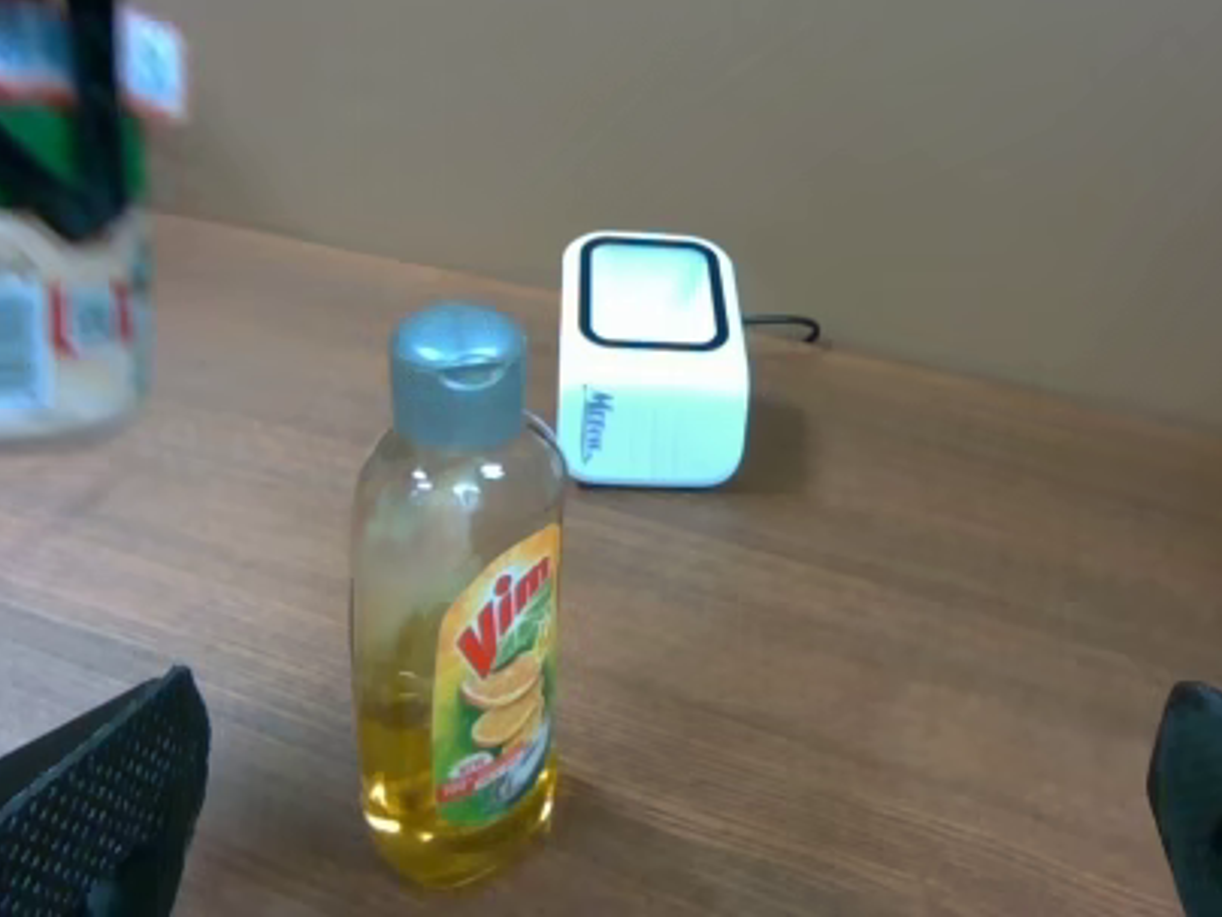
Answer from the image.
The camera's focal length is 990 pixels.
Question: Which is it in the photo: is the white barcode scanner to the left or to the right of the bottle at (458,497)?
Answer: right

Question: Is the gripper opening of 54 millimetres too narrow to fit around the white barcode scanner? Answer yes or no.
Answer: yes

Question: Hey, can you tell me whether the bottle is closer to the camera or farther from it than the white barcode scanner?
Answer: closer

